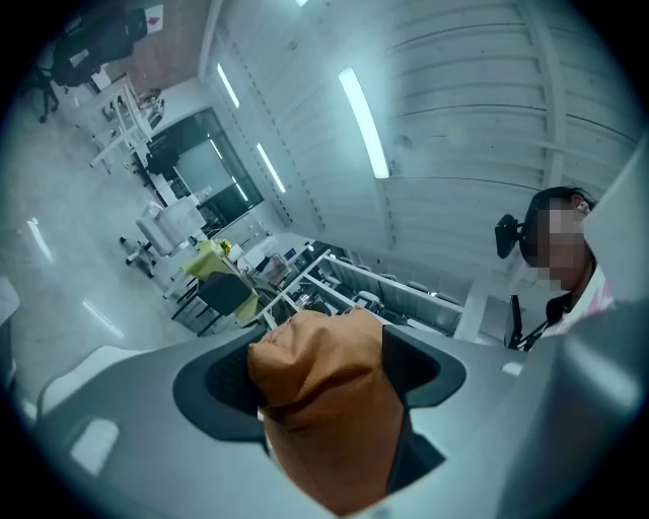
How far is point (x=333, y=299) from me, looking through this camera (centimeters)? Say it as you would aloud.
one hundred ninety-six centimetres
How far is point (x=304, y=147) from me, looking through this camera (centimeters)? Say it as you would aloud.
two hundred forty-four centimetres
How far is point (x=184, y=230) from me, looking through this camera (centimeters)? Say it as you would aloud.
one hundred thirty-four centimetres
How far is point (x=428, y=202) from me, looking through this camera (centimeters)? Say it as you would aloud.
one hundred sixty-eight centimetres
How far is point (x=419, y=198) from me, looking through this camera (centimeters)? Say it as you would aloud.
one hundred seventy-three centimetres
